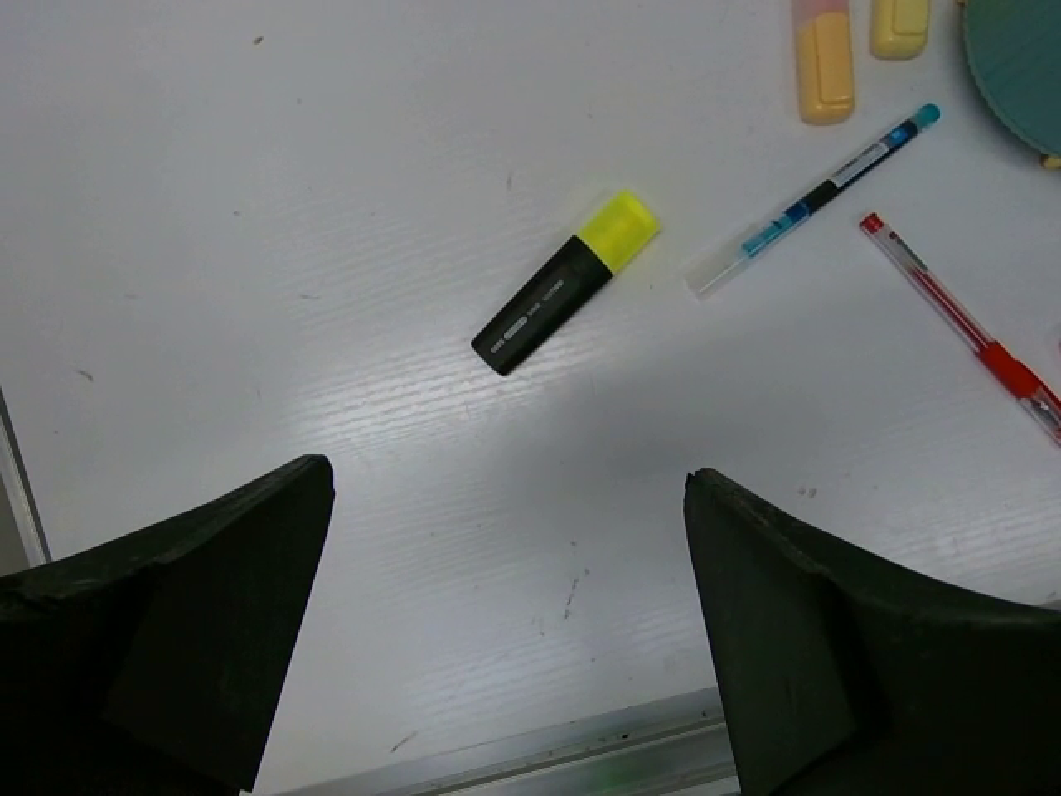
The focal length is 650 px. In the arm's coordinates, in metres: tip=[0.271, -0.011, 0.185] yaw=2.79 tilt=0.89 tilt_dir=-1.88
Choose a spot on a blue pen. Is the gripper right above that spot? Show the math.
Blue pen: pixel (708, 274)
Spot straight below the gripper: (540, 440)
Gap right in the image ≈ 0.082 m
Gap up in the image ≈ 0.082 m
Image right, in the arm's axes = (cos(yaw), sin(yaw)) = (cos(2.79), sin(2.79)) = (-0.939, 0.344)
Image up, in the arm's axes = (-sin(yaw), cos(yaw)) = (-0.344, -0.939)
Move = gap right × image right + gap up × image up = 0.082 × (-0.939, 0.344) + 0.082 × (-0.344, -0.939) = (-0.105, -0.049) m
New position = tip + move = (0.271, -0.011) + (-0.105, -0.049) = (0.166, -0.060) m
Distance to move = √((-0.105)² + (-0.049)²) = 0.116 m
Lined up (within 0.02 m)? 0.116 ≥ 0.02, so no
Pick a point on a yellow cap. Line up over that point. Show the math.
Yellow cap: pixel (617, 232)
Spot straight below the gripper: (540, 440)
Gap right in the image ≈ 0.036 m
Gap up in the image ≈ 0.099 m
Image right, in the arm's axes = (cos(yaw), sin(yaw)) = (cos(2.79), sin(2.79)) = (-0.939, 0.344)
Image up, in the arm's axes = (-sin(yaw), cos(yaw)) = (-0.344, -0.939)
Move = gap right × image right + gap up × image up = 0.036 × (-0.939, 0.344) + 0.099 × (-0.344, -0.939) = (-0.068, -0.081) m
New position = tip + move = (0.271, -0.011) + (-0.068, -0.081) = (0.203, -0.092) m
Distance to move = √((-0.068)² + (-0.081)²) = 0.106 m
Lined up to begin with (within 0.02 m)? 0.106 ≥ 0.02, so no
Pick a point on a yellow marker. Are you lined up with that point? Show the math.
Yellow marker: pixel (816, 25)
Spot straight below the gripper: (540, 440)
Gap right in the image ≈ 0.128 m
Gap up in the image ≈ 0.195 m
Image right, in the arm's axes = (cos(yaw), sin(yaw)) = (cos(2.79), sin(2.79)) = (-0.939, 0.344)
Image up, in the arm's axes = (-sin(yaw), cos(yaw)) = (-0.344, -0.939)
Move = gap right × image right + gap up × image up = 0.128 × (-0.939, 0.344) + 0.195 × (-0.344, -0.939) = (-0.187, -0.139) m
New position = tip + move = (0.271, -0.011) + (-0.187, -0.139) = (0.084, -0.150) m
Distance to move = √((-0.187)² + (-0.139)²) = 0.233 m
Lined up (within 0.02 m)? 0.233 ≥ 0.02, so no
